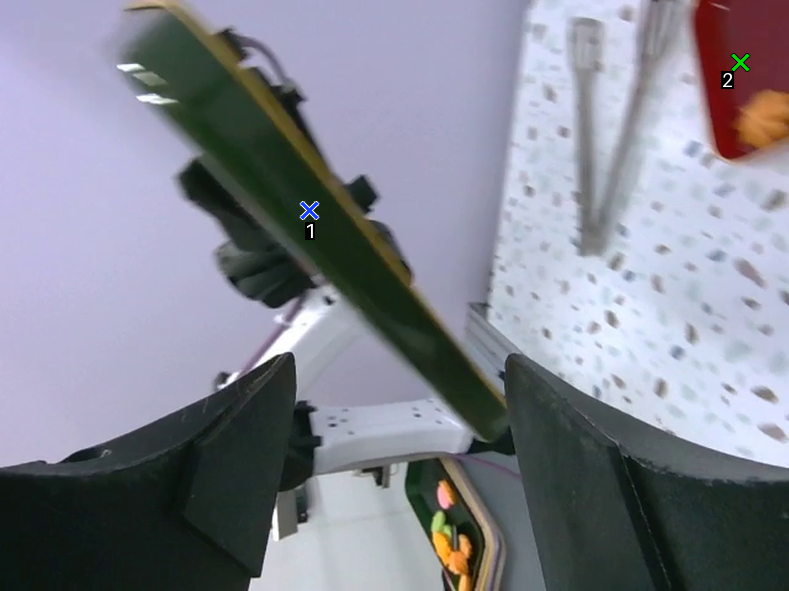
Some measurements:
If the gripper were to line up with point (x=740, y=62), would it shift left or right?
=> right
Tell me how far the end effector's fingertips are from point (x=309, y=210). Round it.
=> 6 cm
